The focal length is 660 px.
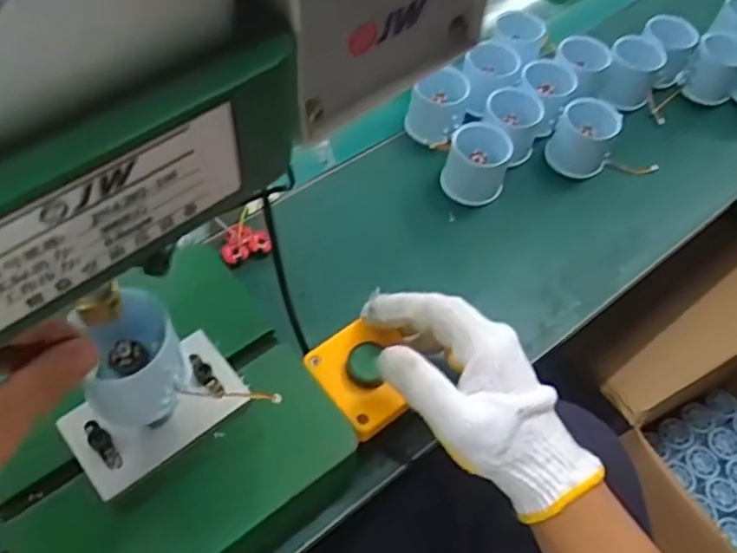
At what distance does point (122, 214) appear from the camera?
16.3 centimetres

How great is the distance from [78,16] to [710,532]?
81.4cm

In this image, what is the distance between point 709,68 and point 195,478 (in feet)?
2.112

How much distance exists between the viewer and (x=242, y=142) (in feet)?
0.574

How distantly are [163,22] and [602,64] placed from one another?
580mm

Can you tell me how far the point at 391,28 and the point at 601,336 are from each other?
719mm

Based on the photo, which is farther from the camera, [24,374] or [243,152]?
[24,374]

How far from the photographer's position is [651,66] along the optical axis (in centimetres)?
66.9

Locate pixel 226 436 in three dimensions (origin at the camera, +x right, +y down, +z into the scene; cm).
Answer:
(-8.7, 9.8, 40.8)

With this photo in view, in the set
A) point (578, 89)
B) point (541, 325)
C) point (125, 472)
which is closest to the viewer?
point (125, 472)

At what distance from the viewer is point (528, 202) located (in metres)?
0.616

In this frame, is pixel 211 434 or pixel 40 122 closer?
pixel 40 122

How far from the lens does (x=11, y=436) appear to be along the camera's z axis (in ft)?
0.874

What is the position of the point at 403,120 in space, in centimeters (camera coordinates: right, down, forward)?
(3.4, -15.3, 65.0)

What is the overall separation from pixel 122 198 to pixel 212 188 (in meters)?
0.028

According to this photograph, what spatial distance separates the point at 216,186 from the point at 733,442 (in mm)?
1285

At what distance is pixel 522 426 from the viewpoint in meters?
0.400

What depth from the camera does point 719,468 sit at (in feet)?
3.852

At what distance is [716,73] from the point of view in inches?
27.27

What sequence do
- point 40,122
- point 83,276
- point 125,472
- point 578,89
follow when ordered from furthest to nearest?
point 578,89 → point 125,472 → point 83,276 → point 40,122

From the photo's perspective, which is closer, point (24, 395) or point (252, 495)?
point (24, 395)

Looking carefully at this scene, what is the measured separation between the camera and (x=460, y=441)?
1.295 feet

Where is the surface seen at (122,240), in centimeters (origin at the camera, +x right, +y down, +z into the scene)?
(-6.3, -0.9, 17.1)
